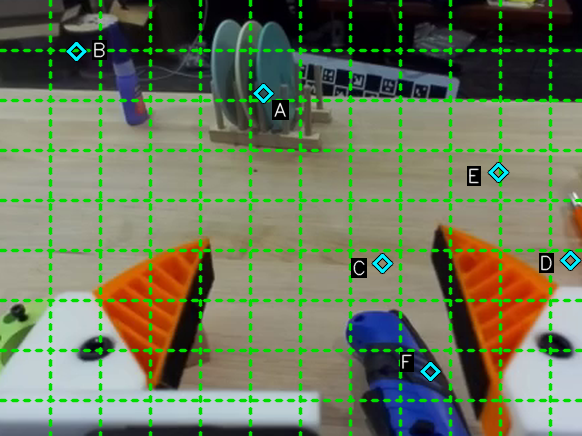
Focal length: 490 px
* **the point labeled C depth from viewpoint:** 40.2 centimetres
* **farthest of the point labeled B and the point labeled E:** the point labeled B
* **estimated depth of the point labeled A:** 50.7 centimetres
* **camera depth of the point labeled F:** 28.3 centimetres
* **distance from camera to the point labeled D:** 39.7 centimetres
